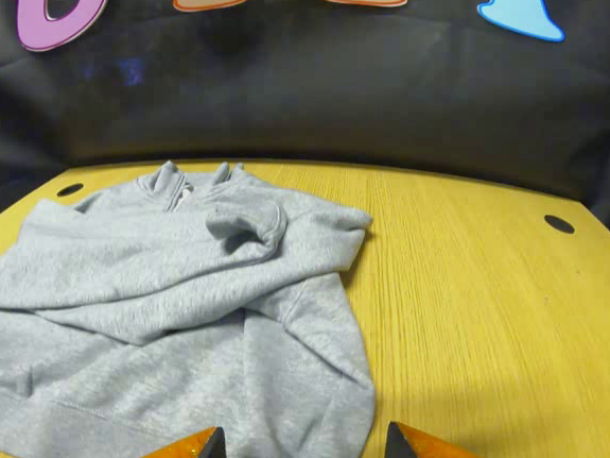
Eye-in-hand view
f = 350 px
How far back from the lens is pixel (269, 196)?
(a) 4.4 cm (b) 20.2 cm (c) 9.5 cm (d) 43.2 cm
d

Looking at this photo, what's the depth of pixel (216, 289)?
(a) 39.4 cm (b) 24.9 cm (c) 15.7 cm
b

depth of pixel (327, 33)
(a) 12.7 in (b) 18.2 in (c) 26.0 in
b

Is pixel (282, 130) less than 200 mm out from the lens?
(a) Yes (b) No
b

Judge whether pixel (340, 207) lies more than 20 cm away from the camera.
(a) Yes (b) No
a

